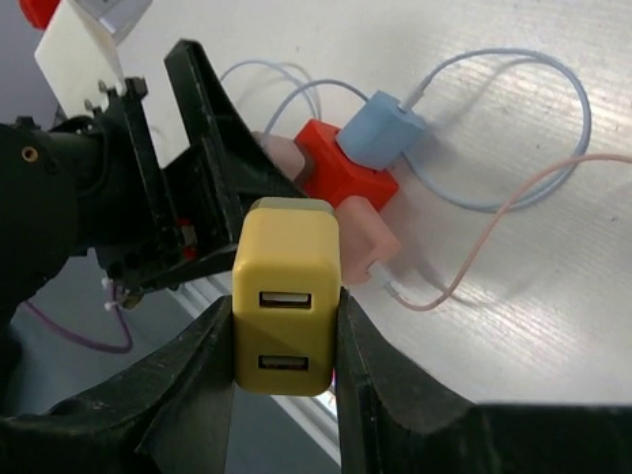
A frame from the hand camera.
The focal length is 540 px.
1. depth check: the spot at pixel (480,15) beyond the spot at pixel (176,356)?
Yes.
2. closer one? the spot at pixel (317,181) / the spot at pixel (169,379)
The spot at pixel (169,379).
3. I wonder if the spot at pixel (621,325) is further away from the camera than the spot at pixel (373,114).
No.
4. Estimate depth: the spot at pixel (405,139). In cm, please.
35.1 cm.
